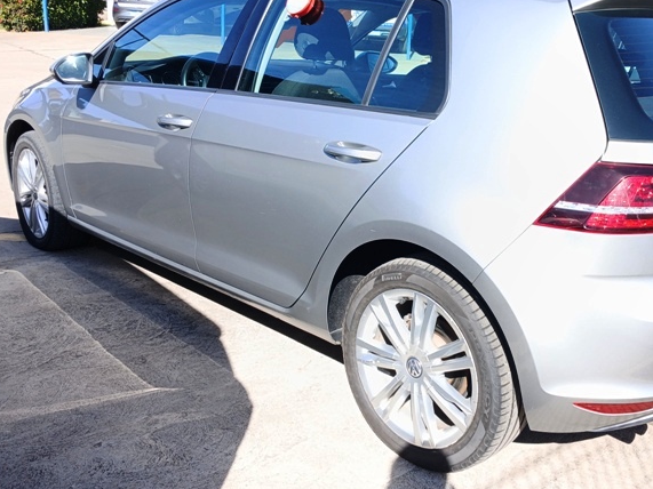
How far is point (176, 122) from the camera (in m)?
2.48
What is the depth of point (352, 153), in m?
1.89
